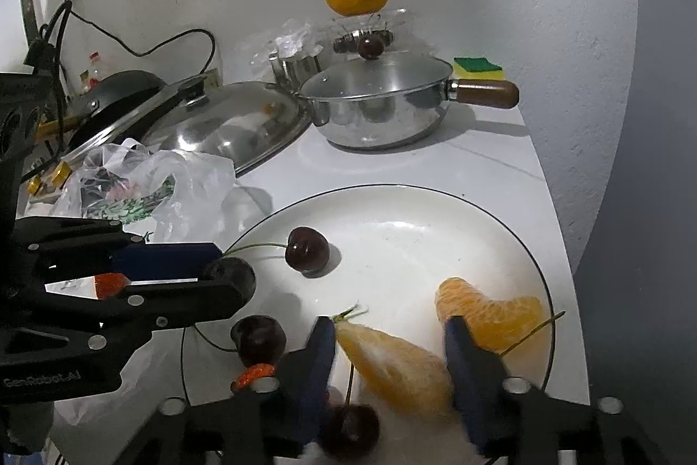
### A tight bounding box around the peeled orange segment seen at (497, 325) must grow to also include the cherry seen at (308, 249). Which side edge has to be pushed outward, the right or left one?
left

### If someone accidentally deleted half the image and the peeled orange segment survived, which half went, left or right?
left

